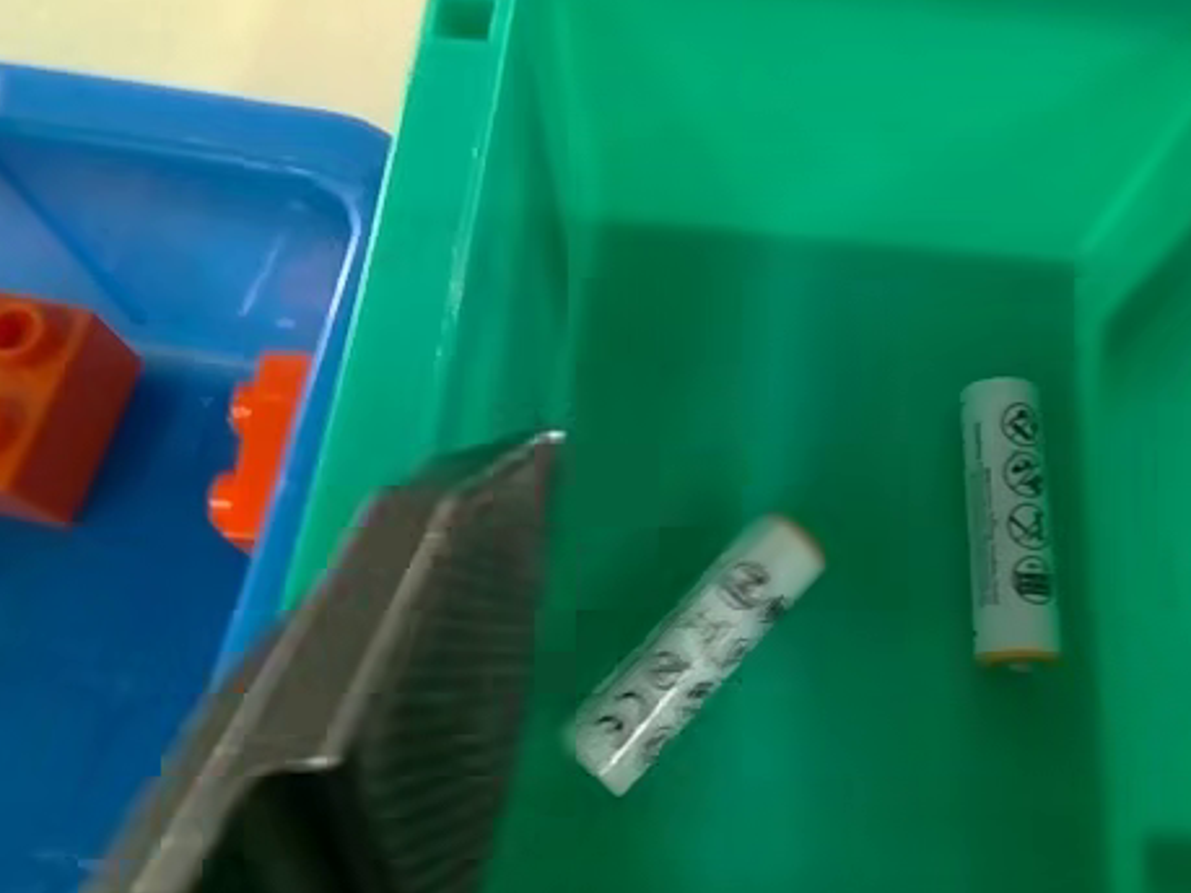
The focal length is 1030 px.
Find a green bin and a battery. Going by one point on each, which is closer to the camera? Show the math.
Green bin: at (761, 279), depth ≈ 21.2 cm
Battery: at (642, 707), depth ≈ 17.0 cm
Compare the depths: 17.0 < 21.2
Closer: battery
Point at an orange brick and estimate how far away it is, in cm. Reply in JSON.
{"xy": [24, 382], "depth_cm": 16.6}
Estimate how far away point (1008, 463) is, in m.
0.19
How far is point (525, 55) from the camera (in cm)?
13.5
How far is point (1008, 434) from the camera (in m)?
0.19
